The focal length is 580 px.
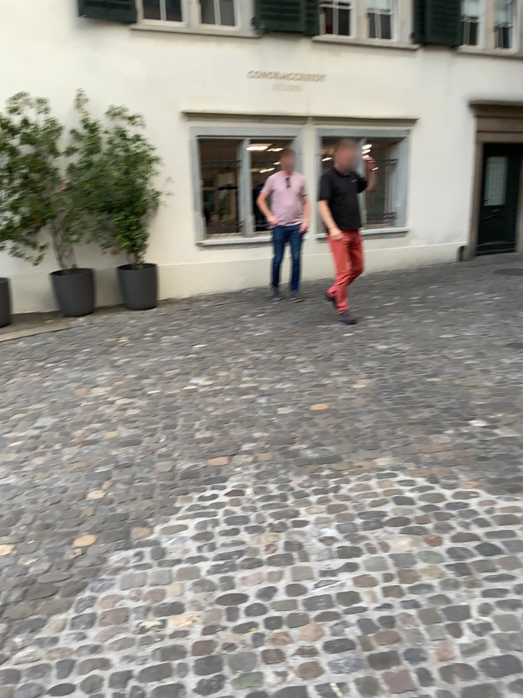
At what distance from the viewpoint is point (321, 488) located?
2.94 m

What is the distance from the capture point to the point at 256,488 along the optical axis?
2.98 meters

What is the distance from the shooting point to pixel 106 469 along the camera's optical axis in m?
3.27

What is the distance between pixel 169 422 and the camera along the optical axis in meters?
3.88

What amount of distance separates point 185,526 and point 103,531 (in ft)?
1.24

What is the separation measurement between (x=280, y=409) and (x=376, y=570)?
1.81 meters

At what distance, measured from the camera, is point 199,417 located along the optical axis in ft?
12.9

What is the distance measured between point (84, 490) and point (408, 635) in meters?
1.81

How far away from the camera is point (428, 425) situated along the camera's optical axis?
359cm

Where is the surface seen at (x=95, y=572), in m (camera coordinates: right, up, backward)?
(-0.69, -0.93, -2.39)

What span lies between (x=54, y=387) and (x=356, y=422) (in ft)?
8.21

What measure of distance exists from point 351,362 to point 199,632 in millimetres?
3096

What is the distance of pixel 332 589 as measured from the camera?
2.19 meters

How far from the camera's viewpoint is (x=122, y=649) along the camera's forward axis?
6.50 feet

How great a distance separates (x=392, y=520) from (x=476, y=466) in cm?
72

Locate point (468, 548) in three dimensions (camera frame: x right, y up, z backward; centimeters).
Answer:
(84, -82, -238)

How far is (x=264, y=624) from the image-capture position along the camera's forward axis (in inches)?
80.4

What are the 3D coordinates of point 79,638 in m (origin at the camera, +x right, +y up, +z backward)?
(-0.65, -1.02, -2.05)
